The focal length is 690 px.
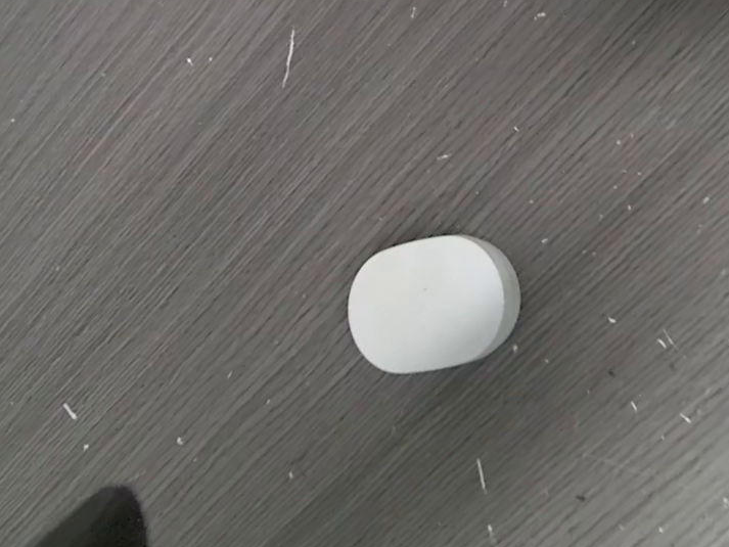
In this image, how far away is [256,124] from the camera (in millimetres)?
306

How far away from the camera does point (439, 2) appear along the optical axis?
0.26m

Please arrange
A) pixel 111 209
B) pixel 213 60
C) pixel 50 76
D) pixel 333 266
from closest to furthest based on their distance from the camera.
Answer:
1. pixel 333 266
2. pixel 213 60
3. pixel 111 209
4. pixel 50 76

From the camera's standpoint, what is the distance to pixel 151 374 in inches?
13.25

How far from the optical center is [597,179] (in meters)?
0.23

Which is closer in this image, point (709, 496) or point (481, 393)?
point (709, 496)

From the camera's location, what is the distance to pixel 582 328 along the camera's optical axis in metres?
0.23

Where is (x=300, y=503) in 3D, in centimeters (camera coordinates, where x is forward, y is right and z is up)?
(29.5, -2.2, -8.0)

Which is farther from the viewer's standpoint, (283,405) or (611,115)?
(283,405)

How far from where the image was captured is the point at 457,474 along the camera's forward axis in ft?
0.85

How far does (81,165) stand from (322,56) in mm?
147

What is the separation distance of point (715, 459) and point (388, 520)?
12.0 cm

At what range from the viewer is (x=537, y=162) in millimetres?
239

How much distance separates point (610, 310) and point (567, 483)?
0.183 feet

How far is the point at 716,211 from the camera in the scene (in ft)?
0.68

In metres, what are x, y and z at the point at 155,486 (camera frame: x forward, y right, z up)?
(0.335, -0.086, -0.081)

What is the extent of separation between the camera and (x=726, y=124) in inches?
8.06

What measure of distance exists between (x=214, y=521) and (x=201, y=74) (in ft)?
0.59

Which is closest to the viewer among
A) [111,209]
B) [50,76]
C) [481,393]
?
[481,393]

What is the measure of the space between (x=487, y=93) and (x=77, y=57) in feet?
0.76

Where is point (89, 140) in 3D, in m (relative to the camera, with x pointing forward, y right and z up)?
(0.361, -0.134, 0.066)

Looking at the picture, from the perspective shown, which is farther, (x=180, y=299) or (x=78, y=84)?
(x=78, y=84)

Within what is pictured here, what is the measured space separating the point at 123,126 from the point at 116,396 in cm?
11.8
